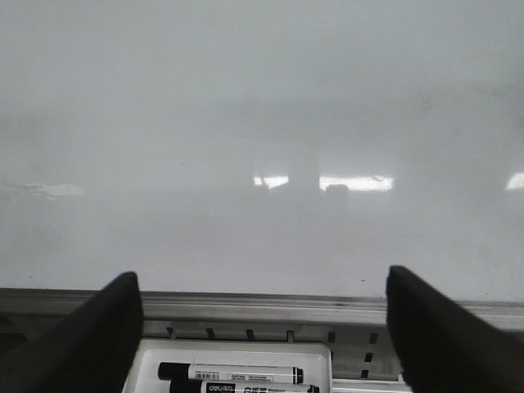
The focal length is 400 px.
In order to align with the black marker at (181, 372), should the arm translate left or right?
The black marker at (181, 372)? left.
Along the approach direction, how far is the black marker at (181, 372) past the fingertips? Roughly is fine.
I'd say 21 cm.
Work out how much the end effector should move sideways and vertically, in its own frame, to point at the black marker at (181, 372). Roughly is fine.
It's 8 cm left and 24 cm down in the gripper's frame.
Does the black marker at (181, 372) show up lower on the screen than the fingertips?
Yes.
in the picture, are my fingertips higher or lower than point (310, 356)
The fingertips are higher in the picture.
